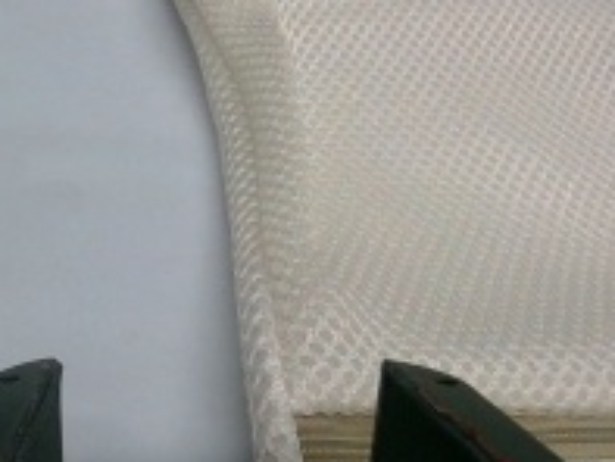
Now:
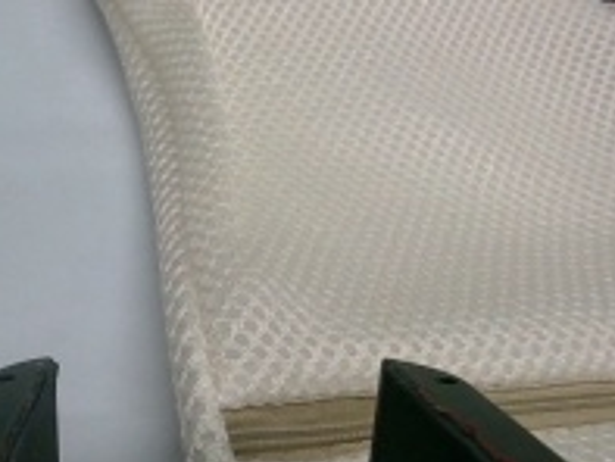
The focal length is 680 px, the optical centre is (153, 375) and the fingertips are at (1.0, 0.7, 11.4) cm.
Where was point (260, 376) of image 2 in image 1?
[332, 385]
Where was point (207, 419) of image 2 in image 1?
[280, 423]
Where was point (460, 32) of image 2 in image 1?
[544, 58]
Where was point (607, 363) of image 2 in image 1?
out of view
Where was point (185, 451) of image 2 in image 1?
[256, 452]
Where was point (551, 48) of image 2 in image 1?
out of view
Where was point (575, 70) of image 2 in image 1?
out of view
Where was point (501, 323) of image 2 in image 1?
[576, 350]
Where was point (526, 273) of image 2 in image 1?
[603, 302]
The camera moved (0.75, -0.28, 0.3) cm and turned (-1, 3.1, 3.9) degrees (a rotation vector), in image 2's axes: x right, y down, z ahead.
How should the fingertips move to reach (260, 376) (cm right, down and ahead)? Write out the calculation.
In image 1: (332, 385)
Lens distortion: small
Corrected for the turn = (332, 385) rotated by (1, -3.1, -3.9) degrees = (293, 362)
Shift in x = 293 - 260 = 33 px
Pixels from centre = 293 - 153 = 140 px
Depth = (focal length × move right - pixels from centre × move ahead) / shift = (680 × 0.75 - 140 × 0.3) / 33 = (510 - 42) / 33 = 468 / 33 = 14.2 cm
Right of the camera = (x - centre x) × depth / focal length = (260 - 153) × 14.2 / 680 = 2.2 cm
Down from the camera = (y - centre y) × depth / focal length = (376 - 375) × 14.2 / 680 = 0.0 cm
From the fingertips = (right, down, depth) - fingertips = (2.2, 0.0, 14.2) - (1.0, 0.7, 11.4) = (1.2, -0.7, 2.8) cm
If I closed now, would that point be between the fingertips? no
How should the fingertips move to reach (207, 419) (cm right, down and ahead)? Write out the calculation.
In image 1: (280, 423)
Lens distortion: small
Corrected for the turn = (280, 423) rotated by (1, -3.1, -3.9) degrees = (245, 403)
Shift in x = 245 - 207 = 38 px
Pixels from centre = 245 - 153 = 92 px
Depth = (focal length × move right - pixels from centre × move ahead) / shift = (680 × 0.75 - 92 × 0.3) / 38 = (510 - 27.6) / 38 = 482.4 / 38 = 12.7 cm
Right of the camera = (x - centre x) × depth / focal length = (207 - 153) × 12.7 / 680 = 1.0 cm
Down from the camera = (y - centre y) × depth / focal length = (419 - 375) × 12.7 / 680 = 0.8 cm
From the fingertips = (right, down, depth) - fingertips = (1.0, 0.8, 12.7) - (1.0, 0.7, 11.4) = (0.0, 0.1, 1.3) cm
If I closed now, would that point be between the fingertips? maybe
